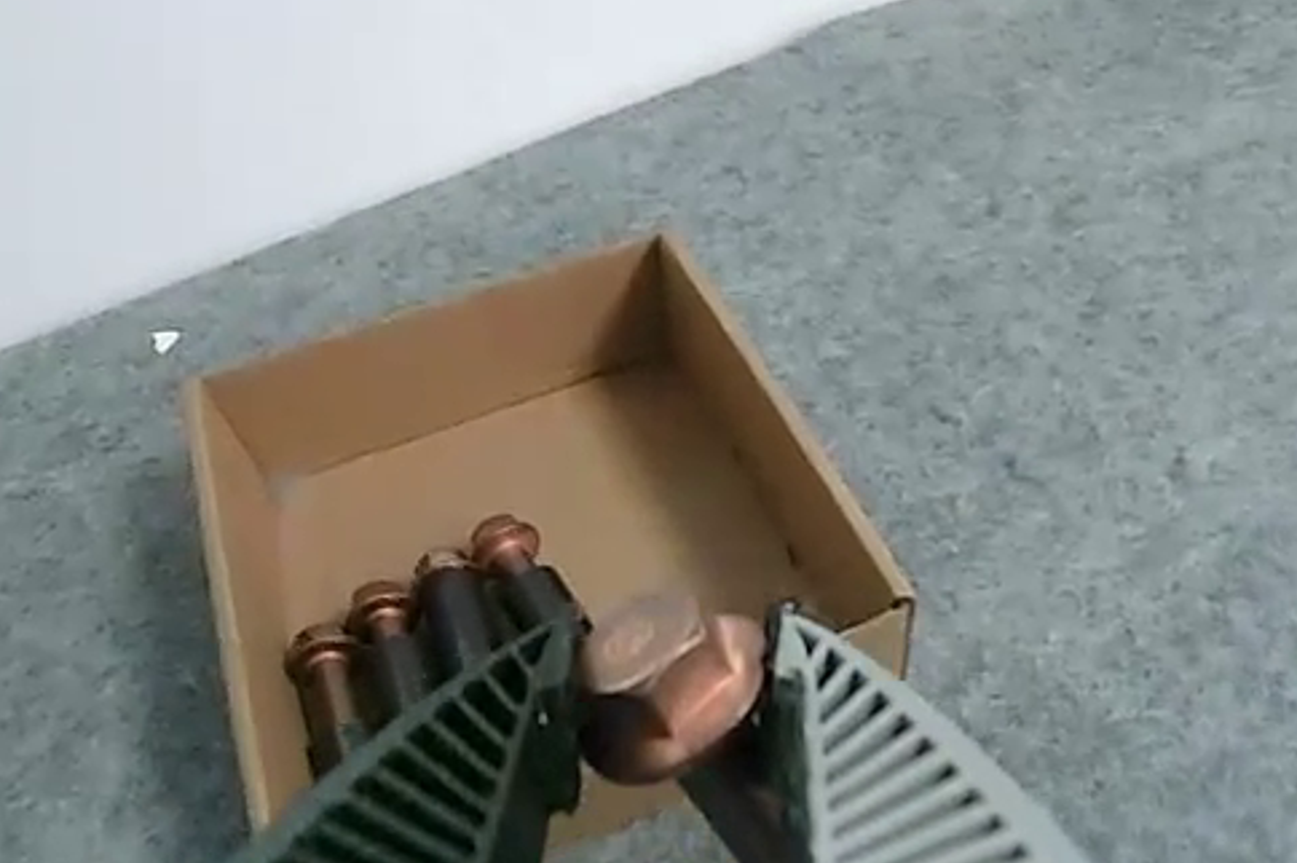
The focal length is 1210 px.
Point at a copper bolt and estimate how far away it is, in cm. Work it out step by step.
Position in the image: (673, 687)
Opposite edges: (673, 590), (673, 778)
Apparent size = 778 - 590 = 188 px
Real size: about 2.0 cm
Depth = focal length * real size / apparent size = 1210 * 2.0 / 188 = 12.9 cm
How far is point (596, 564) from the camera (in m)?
0.35
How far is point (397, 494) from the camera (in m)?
0.38
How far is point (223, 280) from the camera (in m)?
0.46
